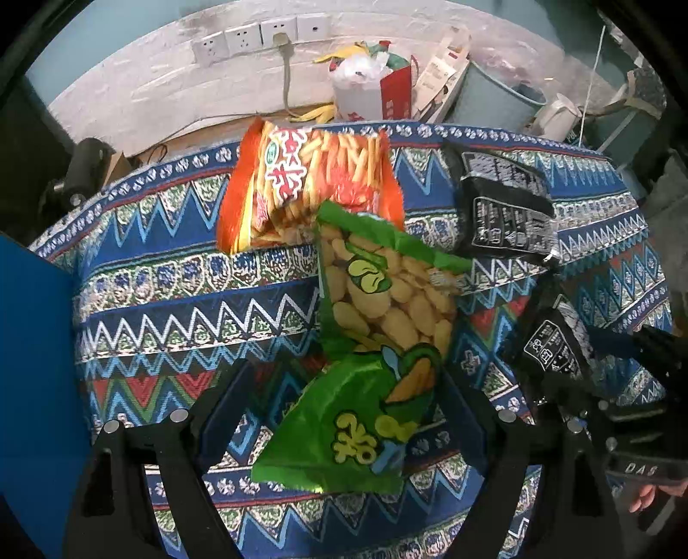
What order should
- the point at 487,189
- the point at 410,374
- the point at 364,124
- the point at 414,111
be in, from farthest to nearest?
the point at 414,111 → the point at 364,124 → the point at 487,189 → the point at 410,374

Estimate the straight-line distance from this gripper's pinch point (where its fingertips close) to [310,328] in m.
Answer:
0.026

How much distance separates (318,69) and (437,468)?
812mm

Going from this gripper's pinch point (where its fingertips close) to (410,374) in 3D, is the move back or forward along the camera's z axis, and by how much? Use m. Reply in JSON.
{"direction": "back", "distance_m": 0.031}

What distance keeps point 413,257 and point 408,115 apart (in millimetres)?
607

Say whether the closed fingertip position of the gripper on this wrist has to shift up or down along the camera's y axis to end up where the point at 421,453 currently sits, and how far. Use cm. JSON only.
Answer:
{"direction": "down", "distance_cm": 6.2}

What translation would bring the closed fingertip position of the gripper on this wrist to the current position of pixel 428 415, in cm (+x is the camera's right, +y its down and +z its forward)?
(5.1, 3.9, 0.8)

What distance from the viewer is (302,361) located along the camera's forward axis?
0.455ft

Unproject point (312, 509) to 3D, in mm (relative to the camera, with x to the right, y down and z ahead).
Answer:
(-17, 128, 114)

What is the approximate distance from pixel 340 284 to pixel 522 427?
0.277ft

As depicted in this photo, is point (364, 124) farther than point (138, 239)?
Yes

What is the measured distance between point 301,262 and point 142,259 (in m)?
0.106

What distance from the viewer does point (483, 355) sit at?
0.493 ft

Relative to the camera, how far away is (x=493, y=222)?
0.139 metres

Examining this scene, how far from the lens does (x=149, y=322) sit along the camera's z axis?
0.412 ft

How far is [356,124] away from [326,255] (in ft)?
0.395

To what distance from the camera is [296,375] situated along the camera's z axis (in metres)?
0.136

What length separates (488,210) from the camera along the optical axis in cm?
13.9

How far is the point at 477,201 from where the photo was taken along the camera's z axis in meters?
0.139

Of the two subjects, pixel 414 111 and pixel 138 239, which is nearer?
pixel 138 239

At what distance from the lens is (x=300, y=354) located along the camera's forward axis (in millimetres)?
140

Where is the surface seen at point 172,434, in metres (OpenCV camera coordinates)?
(-0.052, 0.044, 0.059)

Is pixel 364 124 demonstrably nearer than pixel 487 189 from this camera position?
No

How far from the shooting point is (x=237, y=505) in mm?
106

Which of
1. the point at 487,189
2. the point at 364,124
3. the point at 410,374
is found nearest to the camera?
the point at 410,374

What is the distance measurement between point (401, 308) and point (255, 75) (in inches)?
29.22

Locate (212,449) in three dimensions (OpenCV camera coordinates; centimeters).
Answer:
(-4.1, 5.1, 6.5)
